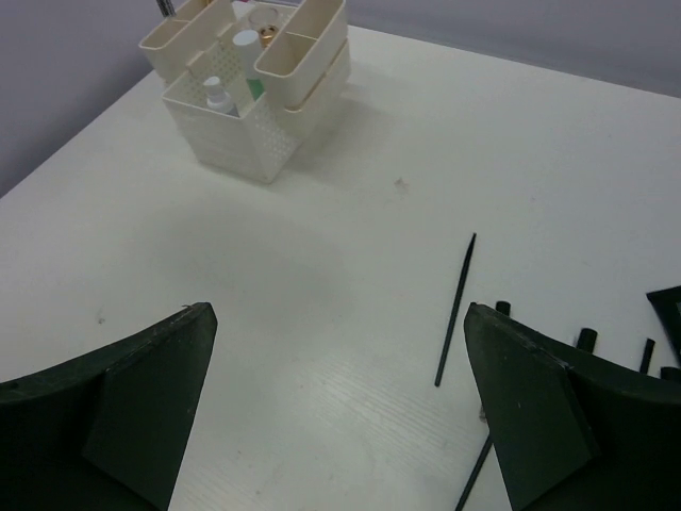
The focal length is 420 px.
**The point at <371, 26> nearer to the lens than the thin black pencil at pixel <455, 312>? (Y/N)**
N.

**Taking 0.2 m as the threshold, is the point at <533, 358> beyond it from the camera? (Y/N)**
N.

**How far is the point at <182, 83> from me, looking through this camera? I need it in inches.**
18.9 in.

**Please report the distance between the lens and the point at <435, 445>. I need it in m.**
0.328 m.

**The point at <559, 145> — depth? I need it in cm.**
47.0 cm.

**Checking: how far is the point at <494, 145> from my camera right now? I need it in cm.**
48.4 cm.

